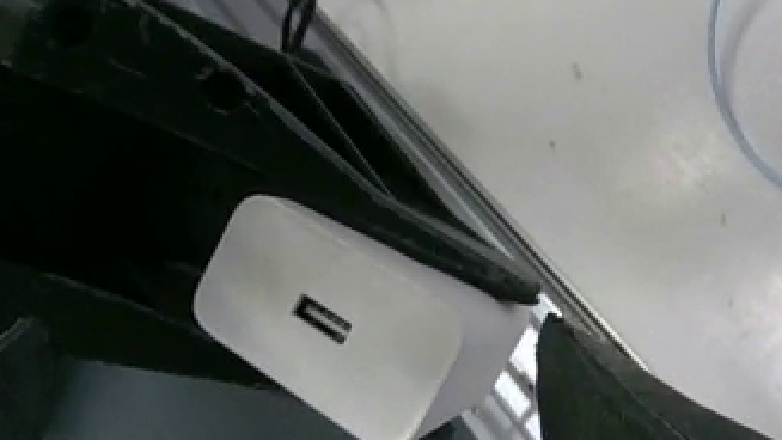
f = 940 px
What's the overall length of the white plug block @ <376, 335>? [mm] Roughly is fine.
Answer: roughly 63 mm
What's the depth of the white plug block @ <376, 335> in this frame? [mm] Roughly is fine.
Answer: roughly 178 mm
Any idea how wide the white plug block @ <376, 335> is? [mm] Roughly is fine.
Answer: roughly 34 mm
